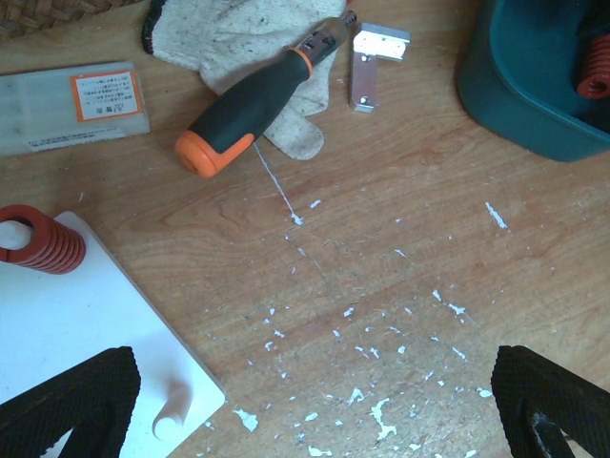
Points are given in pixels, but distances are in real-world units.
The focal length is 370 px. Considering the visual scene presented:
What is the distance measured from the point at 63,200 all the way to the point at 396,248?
242 millimetres

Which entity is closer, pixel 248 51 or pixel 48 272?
pixel 48 272

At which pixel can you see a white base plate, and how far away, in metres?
(86, 325), 0.226 metres

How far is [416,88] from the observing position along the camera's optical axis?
32.6 centimetres

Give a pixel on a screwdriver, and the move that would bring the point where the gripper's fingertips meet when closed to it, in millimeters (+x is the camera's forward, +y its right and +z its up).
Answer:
(248,105), offset (154, -43, 120)

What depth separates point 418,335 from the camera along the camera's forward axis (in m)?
0.282

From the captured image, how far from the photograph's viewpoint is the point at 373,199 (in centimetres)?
29.7

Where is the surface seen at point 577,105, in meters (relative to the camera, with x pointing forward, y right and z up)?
(0.356, 0.257, 0.124)

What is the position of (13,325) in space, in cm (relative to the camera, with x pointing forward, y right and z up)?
(21.8, -17.7, -5.5)

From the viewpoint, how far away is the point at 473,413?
0.913 ft

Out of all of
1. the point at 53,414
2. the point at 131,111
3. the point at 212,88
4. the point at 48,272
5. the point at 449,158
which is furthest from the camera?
the point at 449,158

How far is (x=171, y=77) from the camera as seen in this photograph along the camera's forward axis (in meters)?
0.283

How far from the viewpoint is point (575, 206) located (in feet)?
1.101

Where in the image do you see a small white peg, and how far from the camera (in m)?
(170, 415), 0.175 m

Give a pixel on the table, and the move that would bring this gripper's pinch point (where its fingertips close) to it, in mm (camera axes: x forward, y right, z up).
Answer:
(380, 266), offset (192, 53, 8)

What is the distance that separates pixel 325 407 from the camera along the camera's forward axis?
0.848ft

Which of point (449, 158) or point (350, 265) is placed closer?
point (350, 265)

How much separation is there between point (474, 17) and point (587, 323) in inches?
11.79

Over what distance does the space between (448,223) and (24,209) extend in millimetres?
285

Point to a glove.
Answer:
(229, 33)

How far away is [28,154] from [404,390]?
0.314 metres

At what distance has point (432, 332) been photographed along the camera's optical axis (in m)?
0.285
